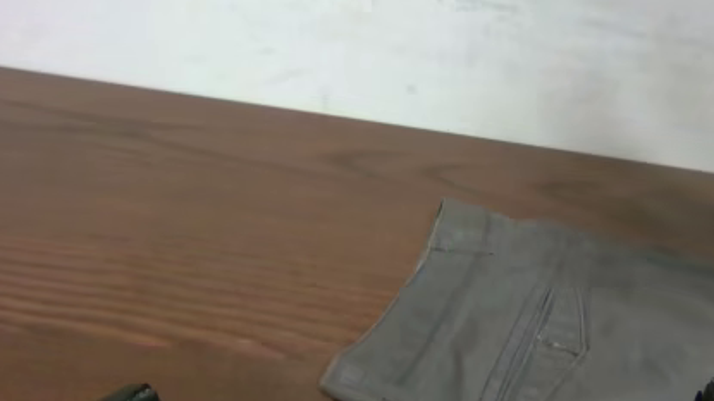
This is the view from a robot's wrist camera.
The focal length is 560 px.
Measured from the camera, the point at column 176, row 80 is 0.603 meters away.
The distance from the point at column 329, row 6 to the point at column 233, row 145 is 0.164 meters.
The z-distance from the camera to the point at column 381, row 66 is 0.579 meters.
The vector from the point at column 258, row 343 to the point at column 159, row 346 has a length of 0.053 meters.
